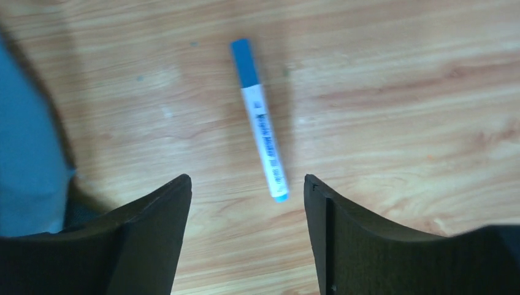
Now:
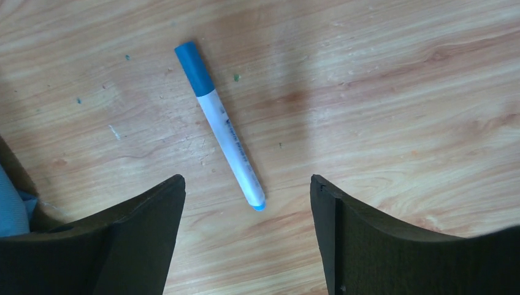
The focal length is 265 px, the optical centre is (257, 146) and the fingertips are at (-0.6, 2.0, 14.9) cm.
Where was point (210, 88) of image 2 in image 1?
[253, 82]
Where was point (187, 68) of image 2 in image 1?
[239, 61]
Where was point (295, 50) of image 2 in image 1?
[338, 56]
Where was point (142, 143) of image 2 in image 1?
[189, 124]
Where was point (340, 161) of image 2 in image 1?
[364, 159]
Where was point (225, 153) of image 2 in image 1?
[257, 144]
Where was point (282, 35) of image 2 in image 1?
[329, 41]
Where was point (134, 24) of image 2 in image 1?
[206, 16]
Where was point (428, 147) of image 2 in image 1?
[442, 153]
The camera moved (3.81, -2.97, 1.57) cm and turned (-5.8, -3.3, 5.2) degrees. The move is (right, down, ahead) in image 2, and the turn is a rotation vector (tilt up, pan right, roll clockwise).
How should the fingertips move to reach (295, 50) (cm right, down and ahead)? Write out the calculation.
Match in image 1: (338, 56)
Lens distortion: small
With the camera's turn undone = (338, 56) rotated by (5.8, 3.3, -5.2) degrees = (349, 15)
Parallax in x = 349 − 295 = 54 px
Pixels from centre = 349 − 257 = 92 px
Depth = (focal length × move right − pixels from centre × move ahead) / parallax = (265 × 3.81 − 92 × 1.57) / 54 = (1009.65 − 144.44) / 54 = 865.21 / 54 = 16.0 cm
Right of the camera = (x − centre x) × depth / focal length = (295 − 257) × 16.0 / 265 = 2.3 cm
Down from the camera = (y − centre y) × depth / focal length = (50 − 146) × 16.0 / 265 = -5.8 cm
From the fingertips = (right, down, depth) − fingertips = (2.3, -5.8, 16.0) − (-0.6, 2.0, 14.9) = (2.9, -7.8, 1.1) cm
If I closed now, would that point be between the fingertips? no
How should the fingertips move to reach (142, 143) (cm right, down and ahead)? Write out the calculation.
Match in image 1: (189, 124)
Lens distortion: small
With the camera's turn undone = (189, 124) rotated by (5.8, 3.3, -5.2) degrees = (201, 103)
Parallax in x = 201 − 142 = 59 px
Pixels from centre = 201 − 257 = -56 px
Depth = (focal length × move right − pixels from centre × move ahead) / parallax = (265 × 3.81 − (-56) × 1.57) / 59 = (1009.65 − (-87.92)) / 59 = 1097.57 / 59 = 18.6 cm
Right of the camera = (x − centre x) × depth / focal length = (142 − 257) × 18.6 / 265 = -8.1 cm
Down from the camera = (y − centre y) × depth / focal length = (143 − 146) × 18.6 / 265 = -0.2 cm
From the fingertips = (right, down, depth) − fingertips = (-8.1, -0.2, 18.6) − (-0.6, 2.0, 14.9) = (-7.5, -2.2, 3.7) cm
If I closed now, would that point be between the fingertips? no
